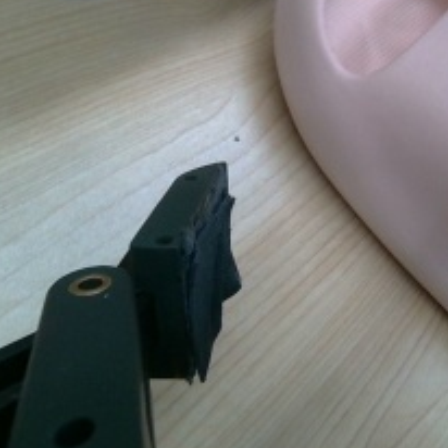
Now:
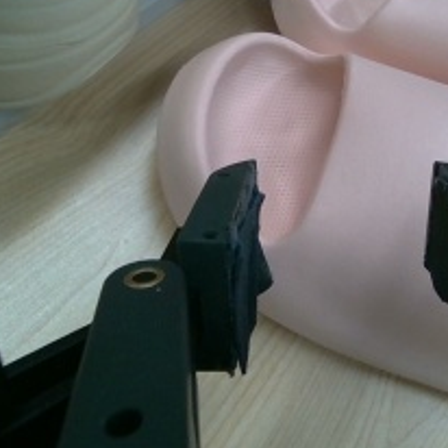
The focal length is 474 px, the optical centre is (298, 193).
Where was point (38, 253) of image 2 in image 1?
[159, 88]
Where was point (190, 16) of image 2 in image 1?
out of view
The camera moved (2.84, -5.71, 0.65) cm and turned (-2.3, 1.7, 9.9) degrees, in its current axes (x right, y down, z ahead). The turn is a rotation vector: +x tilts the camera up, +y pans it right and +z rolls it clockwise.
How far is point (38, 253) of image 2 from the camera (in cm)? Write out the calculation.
In image 1: (159, 88)
Lens distortion: small
Corrected for the turn = (159, 88) rotated by (2.3, -1.7, -9.9) degrees = (124, 94)
Shift in y = 94 - 253 = -159 px
Pixels from centre = 94 - 193 = -99 px
Depth = (focal length * move down - pixels from centre * move ahead) / shift = (474 * (-5.71) - (-99) * 0.65) / (-159) = (-2706.54 - (-64.35)) / (-159) = -2642.19 / (-159) = 16.6 cm
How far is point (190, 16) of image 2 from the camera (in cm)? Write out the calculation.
In image 1: out of view, so can't triangulate
Depth by eye: about 22.8 cm
